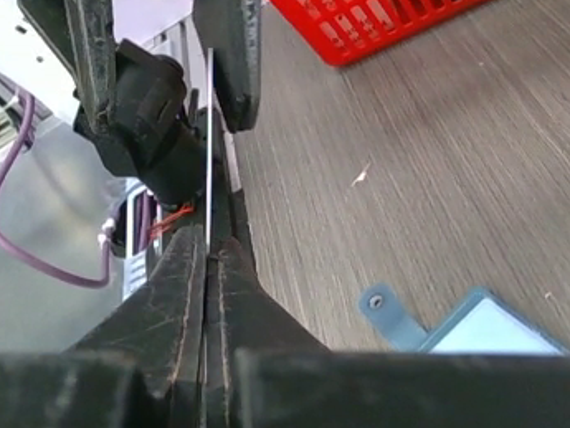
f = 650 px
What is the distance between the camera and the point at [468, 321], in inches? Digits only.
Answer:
14.9
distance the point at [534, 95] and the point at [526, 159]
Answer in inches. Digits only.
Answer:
2.2
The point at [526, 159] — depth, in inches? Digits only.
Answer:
17.1
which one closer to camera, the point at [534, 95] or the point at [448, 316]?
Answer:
point at [448, 316]
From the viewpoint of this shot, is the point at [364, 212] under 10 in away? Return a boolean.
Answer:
false
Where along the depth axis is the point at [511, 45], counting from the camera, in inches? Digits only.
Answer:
19.6
